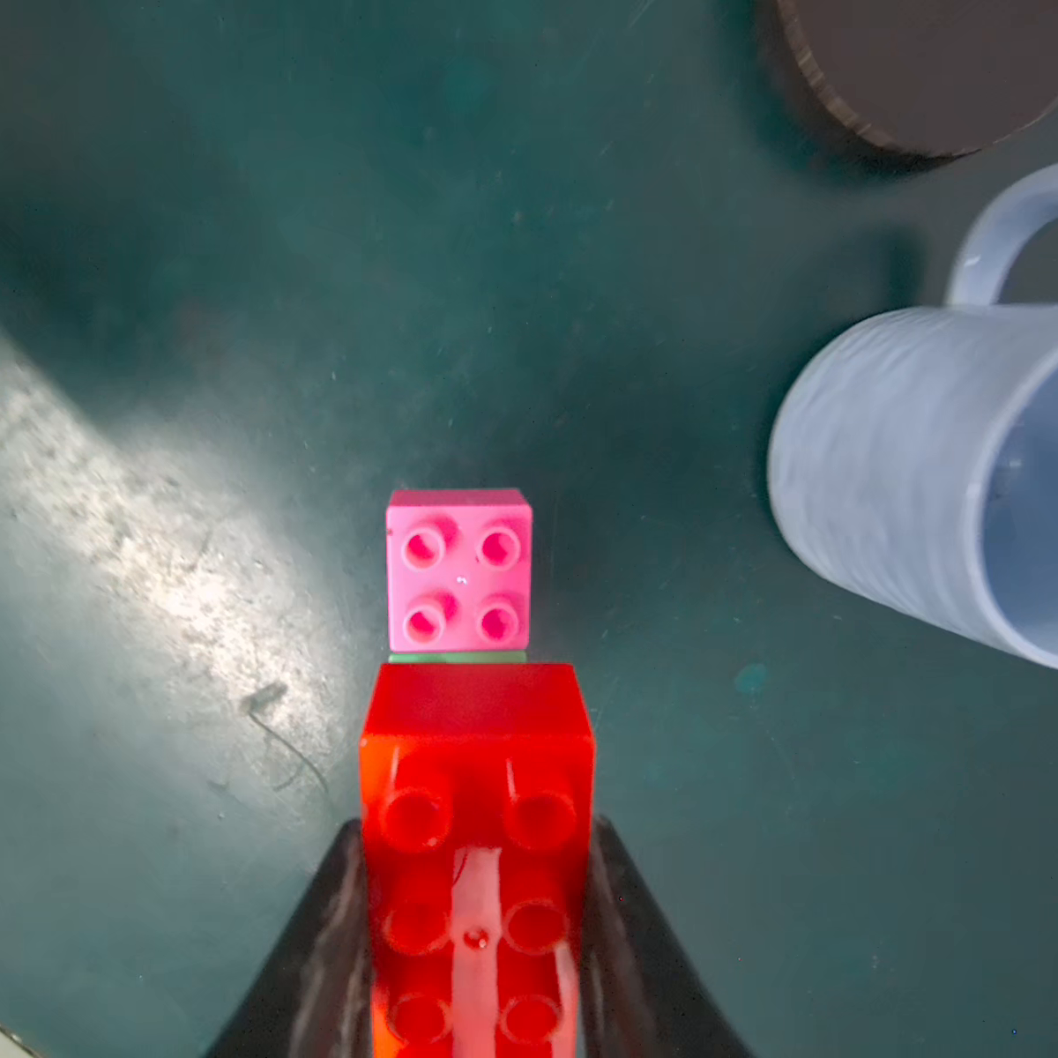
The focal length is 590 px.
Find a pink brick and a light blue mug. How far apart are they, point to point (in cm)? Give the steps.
Pink brick: pixel (460, 534), depth ≈ 9.6 cm
Light blue mug: pixel (1031, 468), depth ≈ 22.6 cm
Gap in the image plane ≈ 21.9 cm
Depth gap = 22.6 - 9.6 = 13.0 cm
Total distance = √(gap in the image plane² + depth gap²) = √(21.9² + 13.0²) = 25.5 cm
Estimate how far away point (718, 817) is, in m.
0.266
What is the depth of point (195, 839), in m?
0.252
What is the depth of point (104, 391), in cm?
21.6
